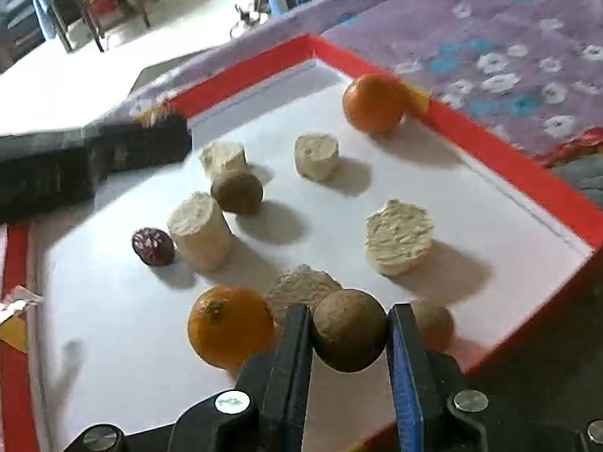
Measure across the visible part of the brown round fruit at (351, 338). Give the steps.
Physical size ≈ 2.3 cm
Opposite edges: (351, 288), (351, 373)
Apparent size = 373 - 288 = 85 px
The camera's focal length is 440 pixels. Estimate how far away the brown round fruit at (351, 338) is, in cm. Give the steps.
Distance = focal length * physical size / apparent size = 440 * 2.3 / 85 = 11.9 cm
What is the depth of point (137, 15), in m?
2.953
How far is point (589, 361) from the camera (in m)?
0.144
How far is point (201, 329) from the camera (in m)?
0.152
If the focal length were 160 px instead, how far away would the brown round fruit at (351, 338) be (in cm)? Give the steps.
Distance = focal length * physical size / apparent size = 160 * 2.3 / 85 = 4.3 cm
